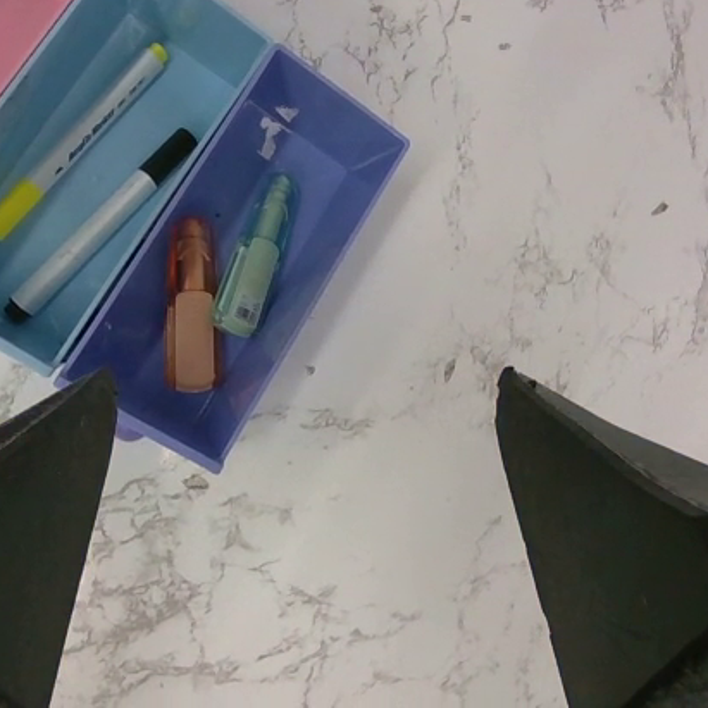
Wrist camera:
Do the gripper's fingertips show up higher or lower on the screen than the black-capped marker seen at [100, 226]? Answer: Lower.
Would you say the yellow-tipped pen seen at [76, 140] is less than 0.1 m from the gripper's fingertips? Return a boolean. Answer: False
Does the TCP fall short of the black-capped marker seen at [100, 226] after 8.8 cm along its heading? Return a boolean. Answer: True
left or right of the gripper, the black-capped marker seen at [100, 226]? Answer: Left.
